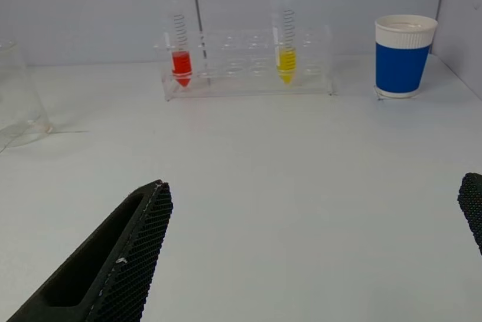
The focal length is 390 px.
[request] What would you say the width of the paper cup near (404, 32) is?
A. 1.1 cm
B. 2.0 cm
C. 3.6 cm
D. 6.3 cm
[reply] D
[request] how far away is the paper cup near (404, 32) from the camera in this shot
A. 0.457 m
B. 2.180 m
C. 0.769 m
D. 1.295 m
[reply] A
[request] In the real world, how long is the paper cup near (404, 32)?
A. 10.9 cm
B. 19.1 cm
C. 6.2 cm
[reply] A
